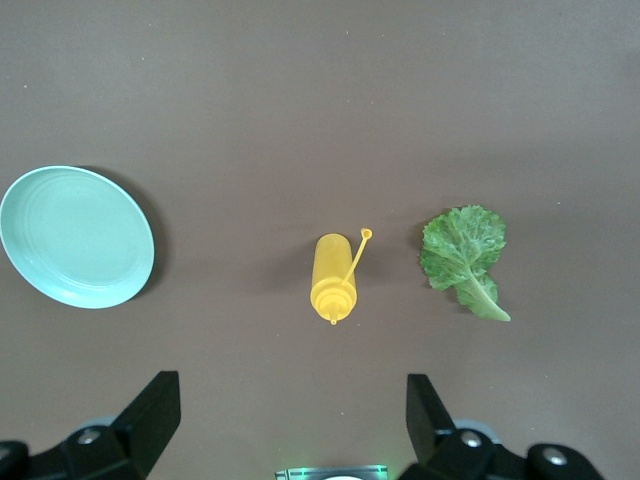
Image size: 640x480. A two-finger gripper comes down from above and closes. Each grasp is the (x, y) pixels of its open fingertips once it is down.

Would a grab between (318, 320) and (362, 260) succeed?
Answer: Yes

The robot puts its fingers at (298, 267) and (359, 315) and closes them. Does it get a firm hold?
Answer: Yes

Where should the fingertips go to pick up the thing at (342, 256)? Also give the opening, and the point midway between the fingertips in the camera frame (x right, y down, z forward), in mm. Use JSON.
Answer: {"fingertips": [[304, 273], [359, 306]], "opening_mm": 70, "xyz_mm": [10, 51, 406]}

